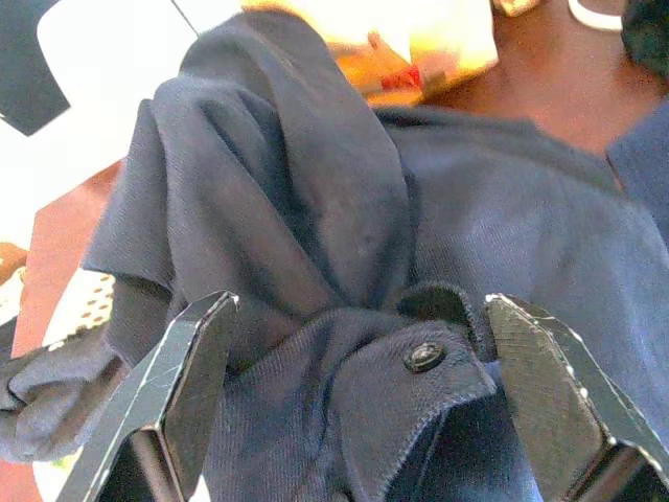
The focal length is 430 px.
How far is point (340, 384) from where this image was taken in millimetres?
111

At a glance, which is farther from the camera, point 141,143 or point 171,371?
point 141,143

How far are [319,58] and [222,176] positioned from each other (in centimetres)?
10.3

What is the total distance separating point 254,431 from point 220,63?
0.159 meters

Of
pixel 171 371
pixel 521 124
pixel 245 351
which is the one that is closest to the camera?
pixel 171 371

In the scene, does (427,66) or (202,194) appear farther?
(427,66)

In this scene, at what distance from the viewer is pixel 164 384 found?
72 millimetres

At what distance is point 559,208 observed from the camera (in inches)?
6.23

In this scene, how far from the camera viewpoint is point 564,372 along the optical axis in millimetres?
75

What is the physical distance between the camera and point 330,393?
113mm

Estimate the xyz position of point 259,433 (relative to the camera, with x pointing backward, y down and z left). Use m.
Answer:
(-0.112, 0.048, 0.020)

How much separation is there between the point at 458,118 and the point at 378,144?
0.080 meters

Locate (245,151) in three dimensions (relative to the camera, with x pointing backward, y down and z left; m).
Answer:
(-0.148, -0.034, 0.032)

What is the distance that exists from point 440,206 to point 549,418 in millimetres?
96

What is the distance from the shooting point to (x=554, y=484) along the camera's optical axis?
0.076m

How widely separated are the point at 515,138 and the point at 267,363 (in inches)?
6.38

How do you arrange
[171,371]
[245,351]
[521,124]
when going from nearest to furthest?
[171,371] → [245,351] → [521,124]

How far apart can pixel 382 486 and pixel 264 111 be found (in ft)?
0.436

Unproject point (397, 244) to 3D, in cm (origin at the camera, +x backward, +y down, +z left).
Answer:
(-15.0, -0.2, -2.1)

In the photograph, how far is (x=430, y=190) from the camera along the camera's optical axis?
0.555 feet

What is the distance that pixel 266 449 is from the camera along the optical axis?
11.2 cm

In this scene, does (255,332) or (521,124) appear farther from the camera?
(521,124)

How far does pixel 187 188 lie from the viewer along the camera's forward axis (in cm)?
13.0
